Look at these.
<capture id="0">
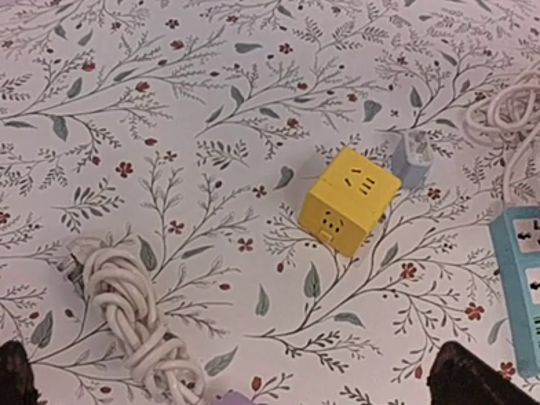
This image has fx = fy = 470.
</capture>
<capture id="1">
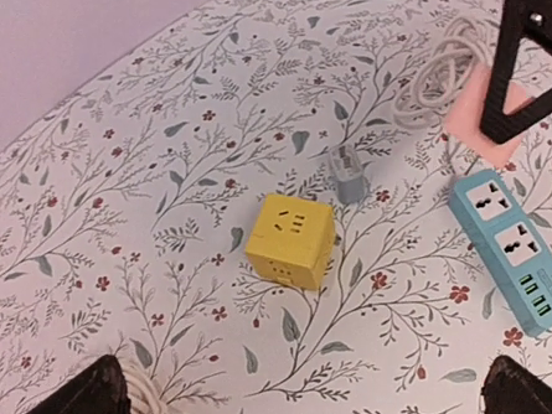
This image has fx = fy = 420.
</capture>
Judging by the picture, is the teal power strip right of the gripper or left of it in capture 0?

right

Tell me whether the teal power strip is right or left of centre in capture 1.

right

